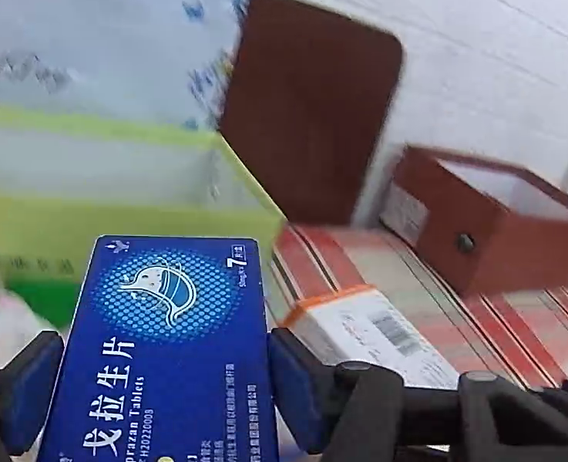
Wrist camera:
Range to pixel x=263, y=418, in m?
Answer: 0.120 m
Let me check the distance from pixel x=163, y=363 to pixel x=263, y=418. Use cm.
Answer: 2.8 cm
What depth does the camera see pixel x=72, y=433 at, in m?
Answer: 0.110 m
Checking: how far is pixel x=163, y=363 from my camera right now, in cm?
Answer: 13.0 cm
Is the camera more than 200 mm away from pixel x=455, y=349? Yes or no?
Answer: yes
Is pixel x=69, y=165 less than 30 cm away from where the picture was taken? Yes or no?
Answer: no
